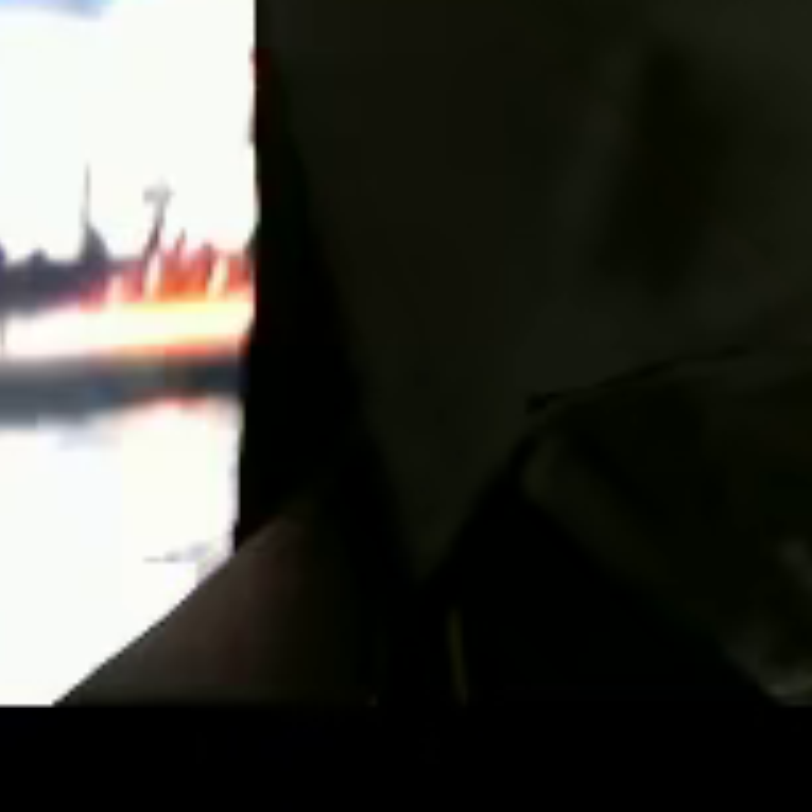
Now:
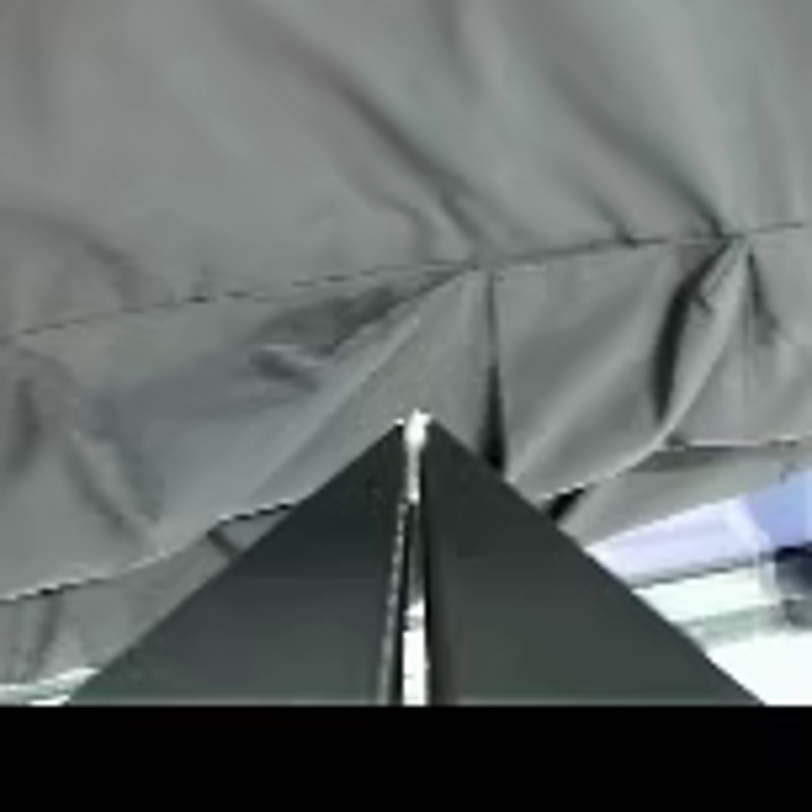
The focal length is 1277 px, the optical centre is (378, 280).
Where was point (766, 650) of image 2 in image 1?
out of view
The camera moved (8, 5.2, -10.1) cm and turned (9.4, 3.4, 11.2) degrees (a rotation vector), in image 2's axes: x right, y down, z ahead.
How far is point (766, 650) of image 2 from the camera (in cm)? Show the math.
Same point in image 1: out of view, so can't triangulate
Estimated depth ≈ 40.7 cm
